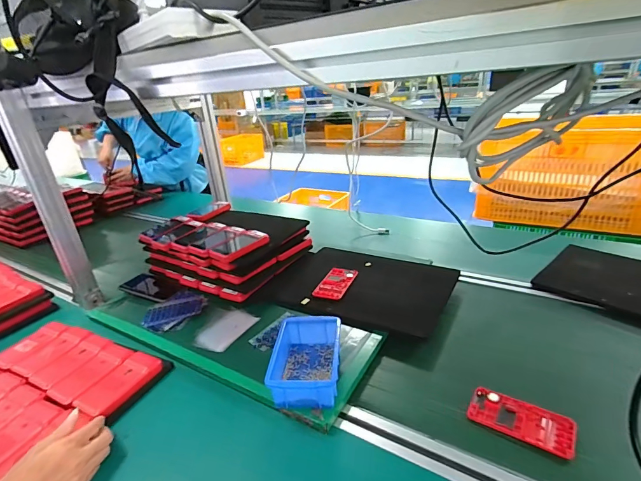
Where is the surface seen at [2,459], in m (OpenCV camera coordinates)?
(-0.418, 0.288, 0.471)

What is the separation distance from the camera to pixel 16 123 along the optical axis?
679mm

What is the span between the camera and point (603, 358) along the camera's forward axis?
56.6cm

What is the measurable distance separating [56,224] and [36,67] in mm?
367

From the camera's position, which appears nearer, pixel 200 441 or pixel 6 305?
pixel 200 441

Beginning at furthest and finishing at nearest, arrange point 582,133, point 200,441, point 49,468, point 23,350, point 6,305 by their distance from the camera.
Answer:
point 582,133 → point 6,305 → point 23,350 → point 200,441 → point 49,468

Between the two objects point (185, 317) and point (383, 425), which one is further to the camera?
point (185, 317)

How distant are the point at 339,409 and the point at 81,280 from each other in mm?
665

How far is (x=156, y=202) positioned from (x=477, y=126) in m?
1.639

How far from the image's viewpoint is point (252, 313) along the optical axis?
720 millimetres

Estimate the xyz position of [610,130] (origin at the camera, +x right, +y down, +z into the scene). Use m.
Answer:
(1.157, -0.437, 1.427)

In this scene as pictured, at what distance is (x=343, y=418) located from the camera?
512 millimetres

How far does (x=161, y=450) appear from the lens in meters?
0.499

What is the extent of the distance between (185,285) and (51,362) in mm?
278

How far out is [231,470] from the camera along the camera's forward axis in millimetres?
507

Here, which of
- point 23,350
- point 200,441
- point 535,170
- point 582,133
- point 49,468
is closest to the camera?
point 49,468

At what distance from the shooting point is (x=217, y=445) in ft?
1.702

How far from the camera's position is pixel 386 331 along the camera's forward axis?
0.653 metres

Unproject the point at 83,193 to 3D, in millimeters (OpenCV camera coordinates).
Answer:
(-934, -184, 1412)

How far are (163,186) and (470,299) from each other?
1520 millimetres

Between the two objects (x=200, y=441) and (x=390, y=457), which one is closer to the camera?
(x=390, y=457)

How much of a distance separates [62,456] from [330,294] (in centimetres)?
47.4

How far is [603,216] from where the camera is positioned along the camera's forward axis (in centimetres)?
163.4
